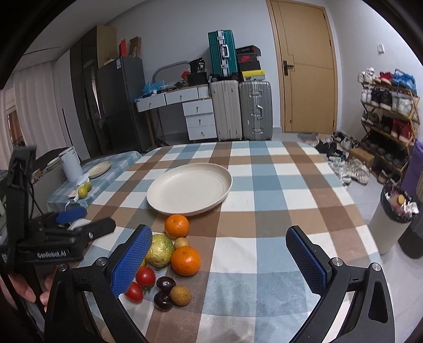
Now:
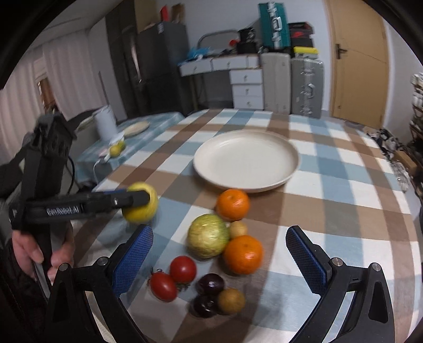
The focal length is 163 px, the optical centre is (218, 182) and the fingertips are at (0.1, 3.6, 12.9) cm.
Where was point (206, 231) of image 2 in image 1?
[155, 245]
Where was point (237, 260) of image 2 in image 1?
[179, 263]
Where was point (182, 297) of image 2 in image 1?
[148, 298]
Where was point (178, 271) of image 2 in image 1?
[141, 277]
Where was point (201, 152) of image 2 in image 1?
[153, 188]
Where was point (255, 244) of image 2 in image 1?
[192, 251]
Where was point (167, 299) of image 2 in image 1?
[137, 301]
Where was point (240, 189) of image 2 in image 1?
[182, 213]
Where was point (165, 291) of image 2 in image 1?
[135, 294]
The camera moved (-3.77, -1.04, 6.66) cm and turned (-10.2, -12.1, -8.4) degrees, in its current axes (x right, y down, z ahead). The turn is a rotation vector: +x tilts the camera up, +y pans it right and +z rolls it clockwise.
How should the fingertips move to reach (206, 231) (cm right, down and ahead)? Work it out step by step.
In image 1: (155, 245)
Lens distortion: too large to triangulate
Estimated depth ~ 15.4 cm
Right of the camera ~ -1.2 cm
Down from the camera ~ 4.8 cm
Offset = (right, down, depth) - fingertips = (-1.2, 4.8, 15.4) - (0.1, 3.6, 12.9) = (-1.3, 1.2, 2.5) cm
Between the fingers? no
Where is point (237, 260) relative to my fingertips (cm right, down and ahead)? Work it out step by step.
In image 1: (179, 263)
Lens distortion: too large to triangulate
Estimated depth ~ 13.8 cm
Right of the camera ~ 1.7 cm
Down from the camera ~ 7.2 cm
Offset = (right, down, depth) - fingertips = (1.7, 7.2, 13.8) - (0.1, 3.6, 12.9) = (1.6, 3.6, 0.9) cm
Between the fingers? no
